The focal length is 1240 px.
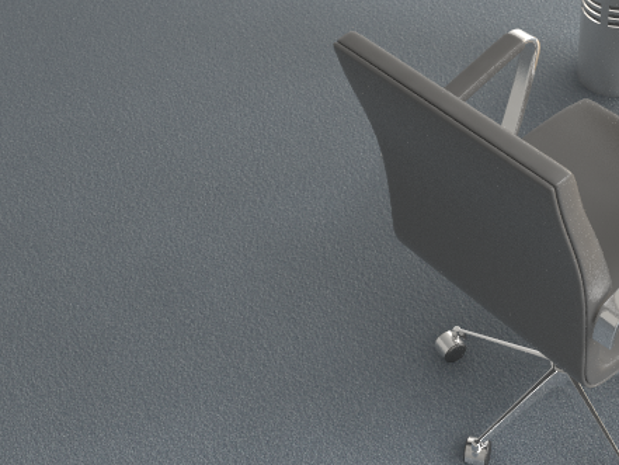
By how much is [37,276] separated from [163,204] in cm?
38

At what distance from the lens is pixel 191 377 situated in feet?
9.53

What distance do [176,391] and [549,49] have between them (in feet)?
4.99

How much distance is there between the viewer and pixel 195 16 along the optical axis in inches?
153

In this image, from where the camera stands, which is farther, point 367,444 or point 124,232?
point 124,232

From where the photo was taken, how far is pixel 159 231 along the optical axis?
128 inches

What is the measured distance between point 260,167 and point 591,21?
967 millimetres

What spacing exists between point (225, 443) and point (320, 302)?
44 centimetres

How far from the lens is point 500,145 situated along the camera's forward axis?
1.82 meters

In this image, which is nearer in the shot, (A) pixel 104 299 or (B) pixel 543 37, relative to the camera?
(A) pixel 104 299

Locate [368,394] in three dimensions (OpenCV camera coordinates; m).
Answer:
(0.13, 0.36, 2.82)

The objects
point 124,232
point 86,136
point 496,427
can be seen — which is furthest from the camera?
point 86,136

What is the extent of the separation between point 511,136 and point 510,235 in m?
0.27

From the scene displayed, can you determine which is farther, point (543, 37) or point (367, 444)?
point (543, 37)

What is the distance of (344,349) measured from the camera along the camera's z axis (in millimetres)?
2919

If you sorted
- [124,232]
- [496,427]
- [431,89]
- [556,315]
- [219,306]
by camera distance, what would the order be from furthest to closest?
[124,232] > [219,306] > [496,427] > [556,315] > [431,89]

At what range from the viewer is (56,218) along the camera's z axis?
10.9 ft

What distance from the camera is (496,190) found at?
6.32ft

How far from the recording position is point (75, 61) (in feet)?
12.4

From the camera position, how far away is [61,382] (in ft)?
9.61

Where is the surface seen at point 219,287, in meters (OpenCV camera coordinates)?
(-0.22, 0.13, 3.09)

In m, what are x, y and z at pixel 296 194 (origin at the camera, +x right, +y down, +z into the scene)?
(-0.03, -0.10, 3.29)

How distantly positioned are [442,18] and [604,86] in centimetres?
58
